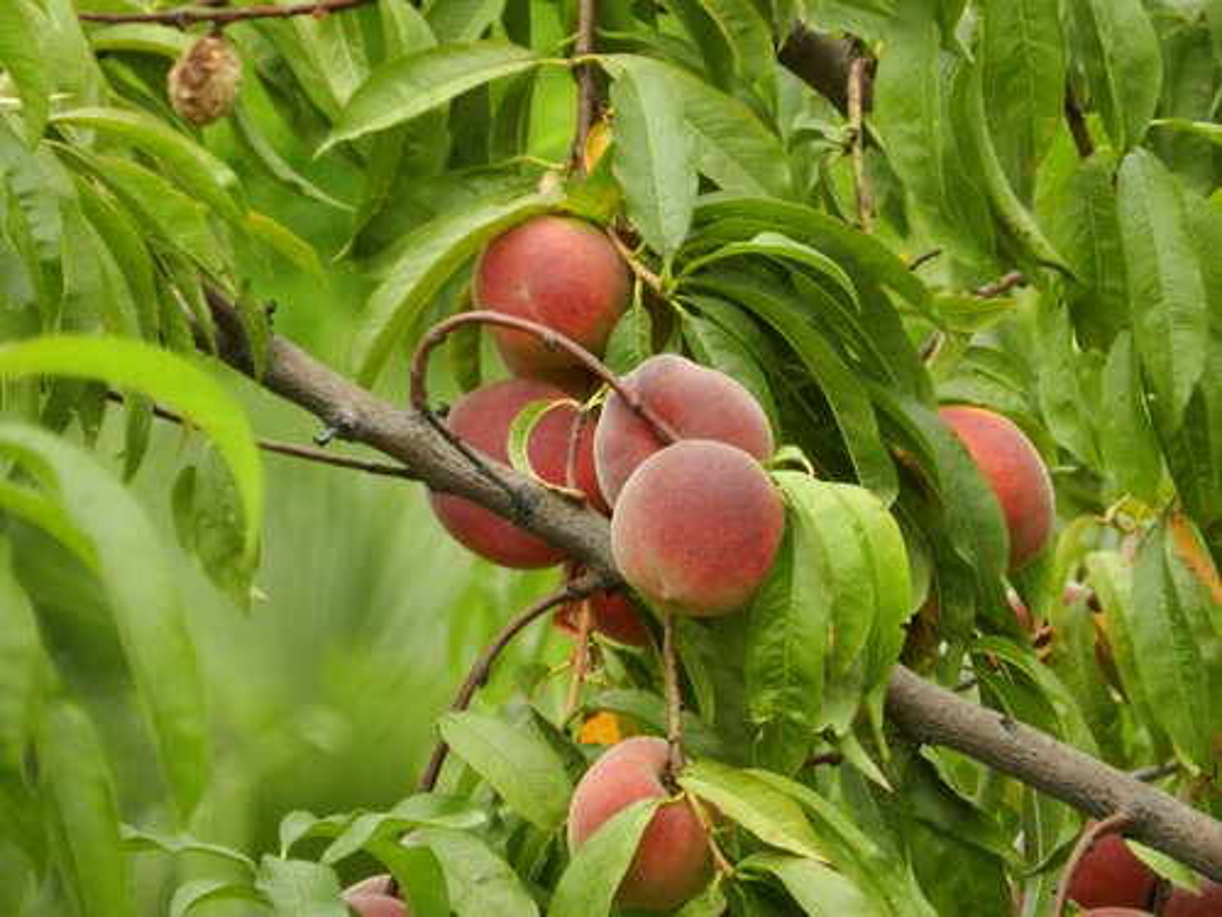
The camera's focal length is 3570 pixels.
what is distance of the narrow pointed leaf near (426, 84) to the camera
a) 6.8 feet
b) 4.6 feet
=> b
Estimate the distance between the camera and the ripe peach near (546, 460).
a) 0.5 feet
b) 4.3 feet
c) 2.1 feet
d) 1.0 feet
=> b
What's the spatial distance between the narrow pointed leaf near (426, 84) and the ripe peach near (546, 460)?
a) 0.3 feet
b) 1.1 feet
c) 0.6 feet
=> c
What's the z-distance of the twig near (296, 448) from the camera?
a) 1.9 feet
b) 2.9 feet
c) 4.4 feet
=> c
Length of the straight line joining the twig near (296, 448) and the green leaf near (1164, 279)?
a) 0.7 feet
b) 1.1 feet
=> b
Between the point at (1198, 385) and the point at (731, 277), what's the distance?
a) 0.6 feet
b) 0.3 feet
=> a
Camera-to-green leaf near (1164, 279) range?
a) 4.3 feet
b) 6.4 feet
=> a
